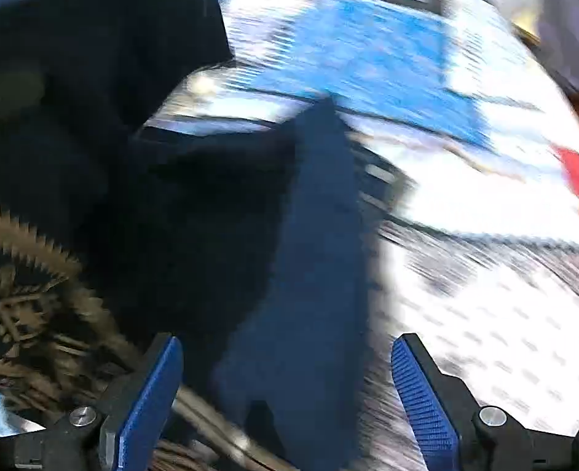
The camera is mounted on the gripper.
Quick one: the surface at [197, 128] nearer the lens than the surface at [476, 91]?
yes

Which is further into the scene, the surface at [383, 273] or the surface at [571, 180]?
the surface at [571, 180]

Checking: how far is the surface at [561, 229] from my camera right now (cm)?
22.3 cm

